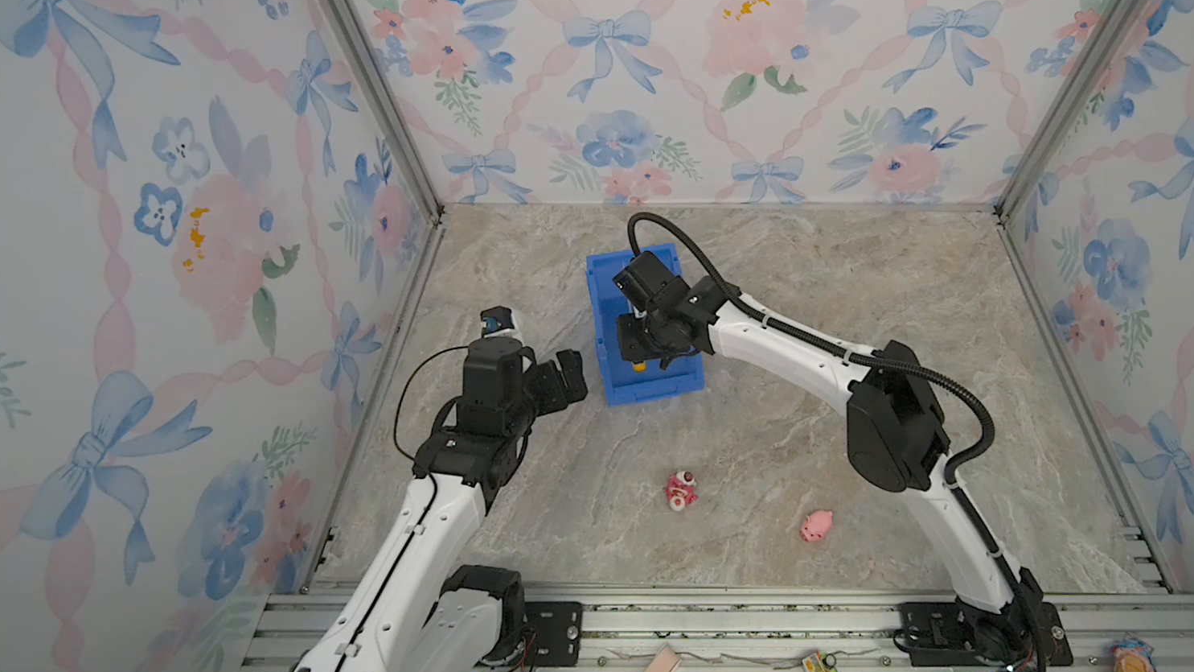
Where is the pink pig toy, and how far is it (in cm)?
(816, 525), 82.3 cm
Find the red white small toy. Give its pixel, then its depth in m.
(680, 491), 0.829 m
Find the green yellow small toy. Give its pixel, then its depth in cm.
(818, 665), 71.2 cm
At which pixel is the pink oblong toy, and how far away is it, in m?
(662, 668), 0.711 m
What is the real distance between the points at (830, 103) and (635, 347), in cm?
57.9
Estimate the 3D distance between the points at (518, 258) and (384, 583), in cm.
73.7
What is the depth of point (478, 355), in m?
0.622
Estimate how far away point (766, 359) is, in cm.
63.9
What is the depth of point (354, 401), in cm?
98.5
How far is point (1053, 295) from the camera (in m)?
1.115
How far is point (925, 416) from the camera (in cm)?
60.0
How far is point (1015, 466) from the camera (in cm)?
89.5
